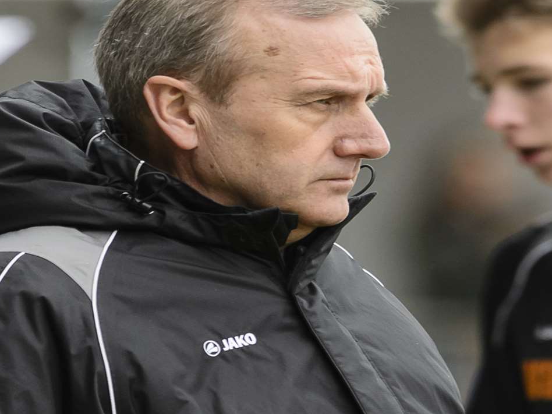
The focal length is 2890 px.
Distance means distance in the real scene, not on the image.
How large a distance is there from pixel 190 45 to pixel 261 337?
1.44 ft

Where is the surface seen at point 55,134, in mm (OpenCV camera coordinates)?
(-308, -100, 4031)

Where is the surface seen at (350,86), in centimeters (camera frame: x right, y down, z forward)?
(11, -17, 414)

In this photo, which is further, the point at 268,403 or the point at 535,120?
the point at 535,120

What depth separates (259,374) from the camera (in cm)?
390

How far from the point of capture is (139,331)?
3.76 meters

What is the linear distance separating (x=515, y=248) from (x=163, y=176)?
3739 mm

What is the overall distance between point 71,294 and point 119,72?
0.67 meters

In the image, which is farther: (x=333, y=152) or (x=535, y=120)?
(x=535, y=120)

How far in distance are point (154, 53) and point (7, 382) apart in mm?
778

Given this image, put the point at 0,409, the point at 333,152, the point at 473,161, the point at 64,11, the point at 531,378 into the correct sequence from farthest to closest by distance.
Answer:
the point at 473,161 → the point at 64,11 → the point at 531,378 → the point at 333,152 → the point at 0,409

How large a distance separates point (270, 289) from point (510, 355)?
11.1 feet

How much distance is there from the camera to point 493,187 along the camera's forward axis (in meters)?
16.8

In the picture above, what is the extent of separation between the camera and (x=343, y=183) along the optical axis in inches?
166

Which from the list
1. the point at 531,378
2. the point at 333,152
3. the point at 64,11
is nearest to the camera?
the point at 333,152

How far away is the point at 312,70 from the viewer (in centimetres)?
410

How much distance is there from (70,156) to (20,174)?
4.4 inches

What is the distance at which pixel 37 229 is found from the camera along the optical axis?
3899 millimetres

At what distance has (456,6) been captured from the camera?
7604 millimetres

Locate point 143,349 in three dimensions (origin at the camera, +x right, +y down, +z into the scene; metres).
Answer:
(-0.17, 0.18, 3.72)

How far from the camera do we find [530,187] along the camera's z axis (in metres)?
17.3

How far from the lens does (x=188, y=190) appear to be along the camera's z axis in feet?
13.3

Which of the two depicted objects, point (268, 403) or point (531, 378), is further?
point (531, 378)
